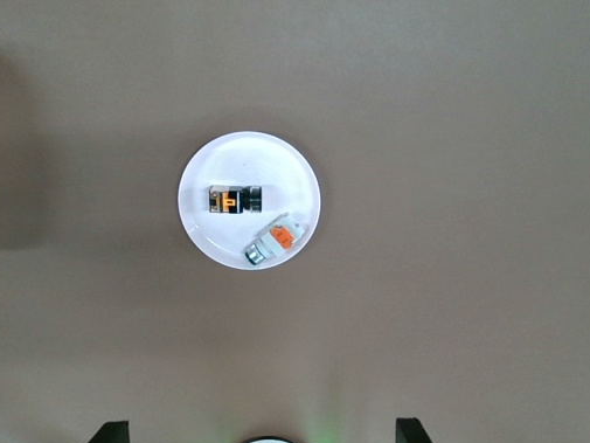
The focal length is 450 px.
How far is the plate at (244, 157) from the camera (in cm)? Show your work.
Real span ≈ 18.4 cm
Edges: (178, 201), (319, 201)
Apparent span = 319 − 178 = 141 px
Distance from the camera = focal length × real span ÷ apparent span = 450 × 18.4 ÷ 141 = 58.7 cm
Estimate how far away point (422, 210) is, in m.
0.618
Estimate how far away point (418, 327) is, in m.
0.688
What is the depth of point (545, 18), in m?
0.532
